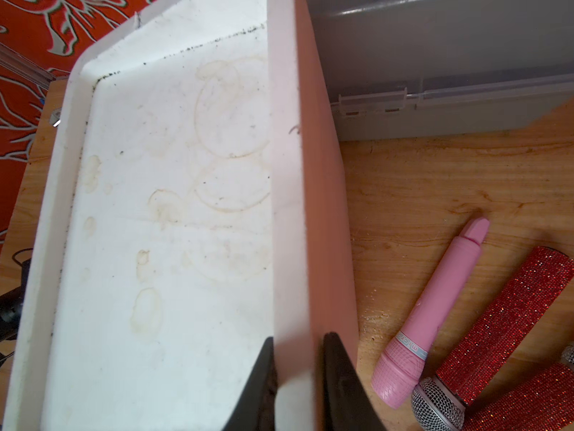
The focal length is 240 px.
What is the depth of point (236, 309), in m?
0.118
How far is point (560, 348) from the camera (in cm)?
27.4
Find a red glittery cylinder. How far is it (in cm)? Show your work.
Location: (546, 271)
Endpoints: (450, 391), (561, 253)
Size in pixels = sqrt((561 - 450)^2 + (391 - 253)^2) = 177 px
Actual size ≈ 18.1 cm
Distance from the camera = focal length * actual size / size in pixels = 240 * 18.1 / 177 = 24.5 cm
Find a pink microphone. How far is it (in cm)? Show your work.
Location: (398, 370)
Endpoints: (383, 400), (472, 219)
Size in pixels = sqrt((472 - 383)^2 + (400 - 219)^2) = 202 px
Actual size ≈ 22.8 cm
Distance from the camera = focal length * actual size / size in pixels = 240 * 22.8 / 202 = 27.1 cm
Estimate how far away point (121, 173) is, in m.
0.159
